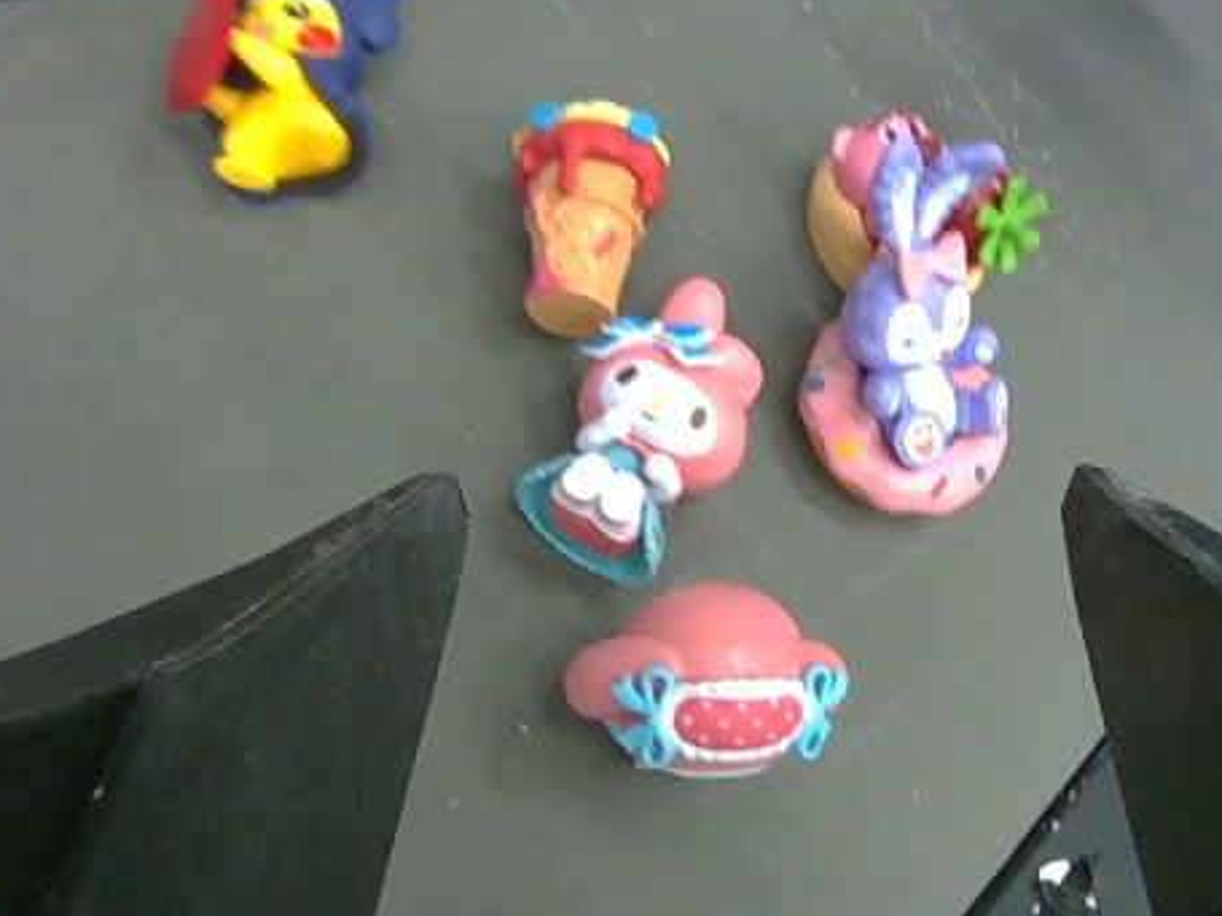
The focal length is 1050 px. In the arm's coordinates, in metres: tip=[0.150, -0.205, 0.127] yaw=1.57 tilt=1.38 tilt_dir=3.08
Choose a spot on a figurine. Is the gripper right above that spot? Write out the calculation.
Figurine: at (713, 683)
Going straight down, the gripper lands at: (642, 625)
Gap right in the picture ~ 0.012 m
Gap up in the picture ~ -0.012 m
Picture right, in the arm's axes = (cos(yaw), sin(yaw)) = (cos(1.57), sin(1.57)) = (0.001, 1.000)
Picture up, in the arm's axes = (-sin(yaw), cos(yaw)) = (-1.000, 0.001)
Move = gap right * picture right + gap up * picture up = 0.012 * (0.001, 1.000) + (-0.012) * (-1.000, 0.001) = (0.012, 0.012) m
New position = tip + move = (0.150, -0.205) + (0.012, 0.012) = (0.162, -0.193) m
Distance to move = sqrt(0.012**2 + 0.012**2) = 0.017 m
Lined up (within 0.02 m)? 0.017 < 0.02, so yes
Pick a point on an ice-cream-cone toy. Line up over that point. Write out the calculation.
Ice-cream-cone toy: at (592, 157)
Going straight down, the gripper lands at: (642, 625)
Gap right in the picture ~ -0.019 m
Gap up in the picture ~ 0.120 m
Picture right, in the arm's axes = (cos(yaw), sin(yaw)) = (cos(1.57), sin(1.57)) = (0.001, 1.000)
Picture up, in the arm's axes = (-sin(yaw), cos(yaw)) = (-1.000, 0.001)
Move = gap right * picture right + gap up * picture up = -0.019 * (0.001, 1.000) + 0.120 * (-1.000, 0.001) = (-0.120, -0.019) m
New position = tip + move = (0.150, -0.205) + (-0.120, -0.019) = (0.030, -0.224) m
Distance to move = sqrt((-0.120)**2 + (-0.019)**2) = 0.121 m
Lined up before moving (within 0.02 m)? 0.121 >= 0.02, so no
